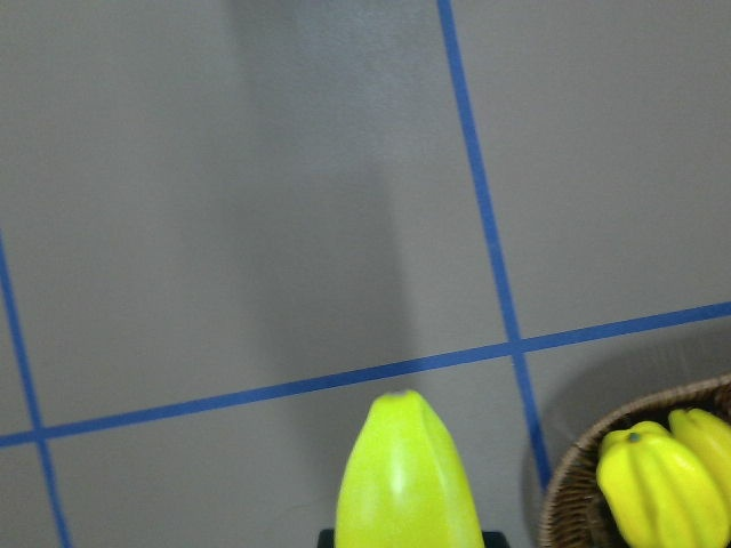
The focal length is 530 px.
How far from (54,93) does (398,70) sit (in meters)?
0.282

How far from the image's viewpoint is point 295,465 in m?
0.421

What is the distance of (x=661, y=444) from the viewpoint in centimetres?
32.9

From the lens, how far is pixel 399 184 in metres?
0.406

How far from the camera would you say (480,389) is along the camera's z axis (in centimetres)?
40.5

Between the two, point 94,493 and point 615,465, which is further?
point 94,493

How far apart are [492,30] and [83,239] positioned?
1.194ft

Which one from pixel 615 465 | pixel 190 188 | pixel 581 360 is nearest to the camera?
pixel 615 465

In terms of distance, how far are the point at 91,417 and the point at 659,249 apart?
0.468m

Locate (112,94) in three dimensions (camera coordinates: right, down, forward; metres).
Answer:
(-0.206, -0.145, 0.427)

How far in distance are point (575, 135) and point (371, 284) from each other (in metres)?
0.189

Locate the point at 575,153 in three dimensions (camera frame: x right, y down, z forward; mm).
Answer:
(156, -88, 392)

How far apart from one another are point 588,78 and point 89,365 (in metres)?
0.454

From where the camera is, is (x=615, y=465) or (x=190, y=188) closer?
(x=615, y=465)

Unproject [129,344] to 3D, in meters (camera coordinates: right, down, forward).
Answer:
(-0.194, 0.059, 0.432)

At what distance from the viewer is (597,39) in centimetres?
38.8

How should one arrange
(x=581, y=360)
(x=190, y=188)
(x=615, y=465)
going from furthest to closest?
(x=190, y=188) > (x=581, y=360) > (x=615, y=465)

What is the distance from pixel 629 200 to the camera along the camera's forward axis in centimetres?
39.0

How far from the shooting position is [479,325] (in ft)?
1.322

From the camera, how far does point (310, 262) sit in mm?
415

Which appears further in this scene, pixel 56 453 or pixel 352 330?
pixel 56 453

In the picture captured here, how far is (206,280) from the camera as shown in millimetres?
424

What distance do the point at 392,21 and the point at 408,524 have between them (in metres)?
0.366
